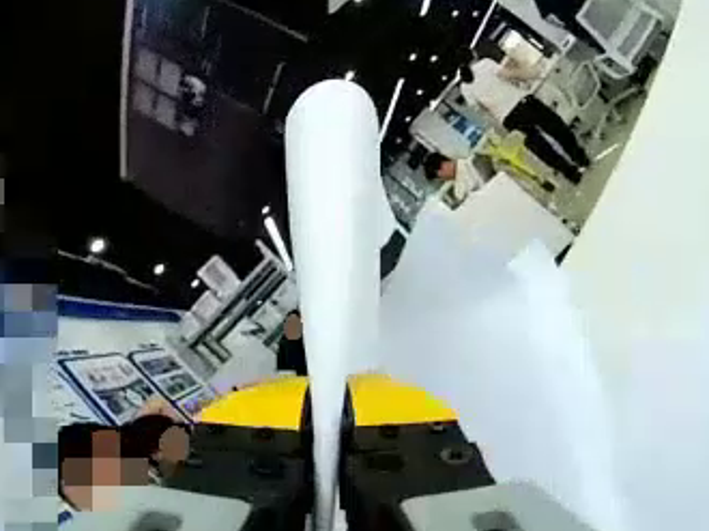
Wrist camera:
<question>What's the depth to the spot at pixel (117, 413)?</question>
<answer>About 2.461 m.</answer>
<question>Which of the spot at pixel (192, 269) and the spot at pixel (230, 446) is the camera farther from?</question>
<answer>The spot at pixel (192, 269), I'd say.</answer>
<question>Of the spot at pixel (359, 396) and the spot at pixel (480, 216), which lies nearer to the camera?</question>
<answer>Closer: the spot at pixel (359, 396)</answer>
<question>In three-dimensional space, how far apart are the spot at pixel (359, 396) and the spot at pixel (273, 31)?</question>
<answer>Roughly 0.657 m.</answer>
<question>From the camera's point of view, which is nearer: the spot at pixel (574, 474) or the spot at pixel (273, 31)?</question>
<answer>I'd say the spot at pixel (574, 474).</answer>
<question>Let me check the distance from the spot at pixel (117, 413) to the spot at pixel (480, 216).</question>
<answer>About 2.390 m.</answer>
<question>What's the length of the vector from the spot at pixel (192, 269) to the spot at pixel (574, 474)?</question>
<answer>My estimate is 5.166 m.</answer>
